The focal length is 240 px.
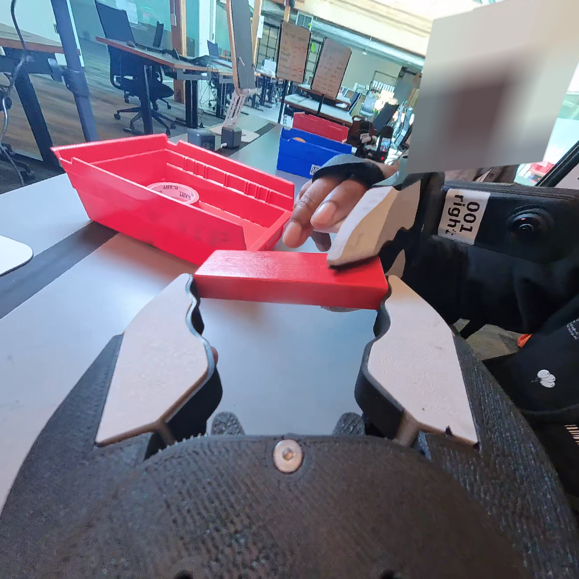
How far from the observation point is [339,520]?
0.136 ft

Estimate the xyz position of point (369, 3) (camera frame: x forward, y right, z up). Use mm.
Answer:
(4516, 1494, 5312)

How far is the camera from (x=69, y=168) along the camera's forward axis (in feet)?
1.082

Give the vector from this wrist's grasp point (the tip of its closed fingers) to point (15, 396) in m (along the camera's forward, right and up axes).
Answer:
(0.059, -0.229, -0.098)

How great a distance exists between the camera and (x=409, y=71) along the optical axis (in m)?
4.892

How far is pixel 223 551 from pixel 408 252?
0.191 meters

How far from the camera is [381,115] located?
2730 millimetres

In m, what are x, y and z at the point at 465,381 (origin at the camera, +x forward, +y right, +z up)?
(0.070, 0.050, -0.026)

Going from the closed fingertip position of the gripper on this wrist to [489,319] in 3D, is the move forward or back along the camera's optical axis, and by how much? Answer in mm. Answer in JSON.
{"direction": "forward", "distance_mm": 231}

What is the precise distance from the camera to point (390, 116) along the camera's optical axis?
105.67 inches

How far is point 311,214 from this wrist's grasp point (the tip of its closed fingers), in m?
0.041

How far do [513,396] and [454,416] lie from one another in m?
0.344

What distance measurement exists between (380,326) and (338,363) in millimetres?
226

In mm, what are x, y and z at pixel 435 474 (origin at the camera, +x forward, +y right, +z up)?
(47, 28, -36)

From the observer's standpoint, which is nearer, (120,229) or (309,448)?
(309,448)

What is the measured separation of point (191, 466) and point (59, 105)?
14.597ft

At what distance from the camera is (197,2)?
173.59 inches

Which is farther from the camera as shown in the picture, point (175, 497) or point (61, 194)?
point (61, 194)

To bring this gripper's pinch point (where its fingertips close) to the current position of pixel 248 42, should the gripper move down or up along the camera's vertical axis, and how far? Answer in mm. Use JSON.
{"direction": "up", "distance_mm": 930}

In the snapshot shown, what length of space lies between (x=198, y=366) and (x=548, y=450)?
0.367m

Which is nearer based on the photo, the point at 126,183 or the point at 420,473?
the point at 420,473

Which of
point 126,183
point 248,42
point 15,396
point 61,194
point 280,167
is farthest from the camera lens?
point 248,42

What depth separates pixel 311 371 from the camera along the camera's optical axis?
0.291 metres

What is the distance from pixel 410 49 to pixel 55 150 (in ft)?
22.714

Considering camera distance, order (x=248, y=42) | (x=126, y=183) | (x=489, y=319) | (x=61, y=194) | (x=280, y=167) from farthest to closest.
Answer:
(x=248, y=42) → (x=280, y=167) → (x=61, y=194) → (x=489, y=319) → (x=126, y=183)

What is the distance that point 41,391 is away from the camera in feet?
0.689

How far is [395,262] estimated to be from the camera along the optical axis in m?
0.165
